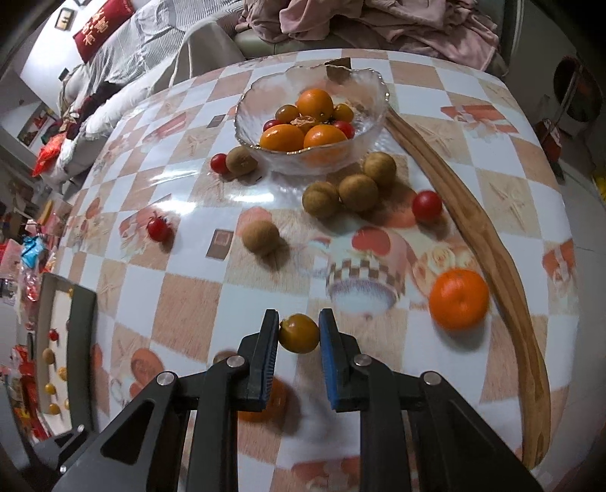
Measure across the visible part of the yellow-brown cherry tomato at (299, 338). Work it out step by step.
Real span ≈ 2.1 cm
Endpoints: (299, 313), (299, 354)
Span in the image = 354 - 313 = 41 px
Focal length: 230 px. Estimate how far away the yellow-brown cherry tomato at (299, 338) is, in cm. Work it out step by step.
Distance from the camera = focal length · real span / span in the image = 230 · 2.1 / 41 = 11.8 cm
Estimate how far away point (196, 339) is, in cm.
16.0
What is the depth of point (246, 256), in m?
0.171
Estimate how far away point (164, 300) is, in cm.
17.7
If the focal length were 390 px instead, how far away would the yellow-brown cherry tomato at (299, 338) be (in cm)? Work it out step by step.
Distance from the camera = focal length · real span / span in the image = 390 · 2.1 / 41 = 20.0 cm
